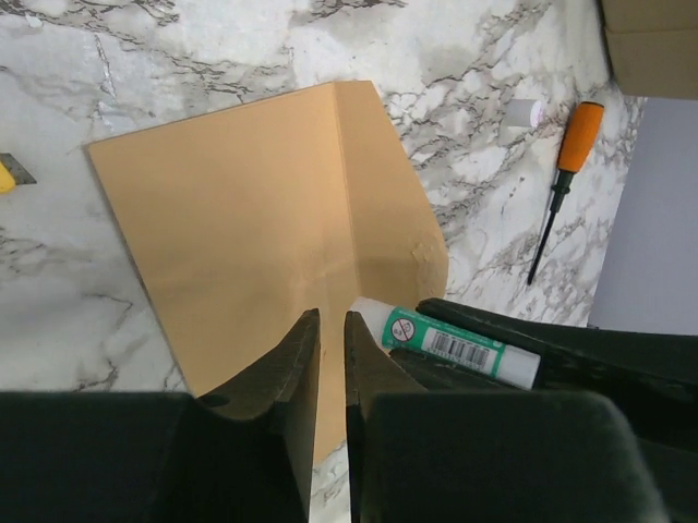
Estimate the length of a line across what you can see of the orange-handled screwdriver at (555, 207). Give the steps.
True size: about 18.6 cm
Opposite edges: (530, 284), (591, 103)
Apparent size = sqrt((591 - 530)^2 + (284 - 103)^2) = 191 px
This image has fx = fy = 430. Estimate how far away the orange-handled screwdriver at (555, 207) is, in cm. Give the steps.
Distance from the camera = focal length * true size / apparent size = 430 * 18.6 / 191 = 41.9 cm
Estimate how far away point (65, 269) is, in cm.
14.3
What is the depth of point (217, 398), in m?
0.07
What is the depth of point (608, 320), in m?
0.73
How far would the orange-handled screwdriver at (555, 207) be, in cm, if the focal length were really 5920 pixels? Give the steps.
Distance from the camera = focal length * true size / apparent size = 5920 * 18.6 / 191 = 576.5 cm
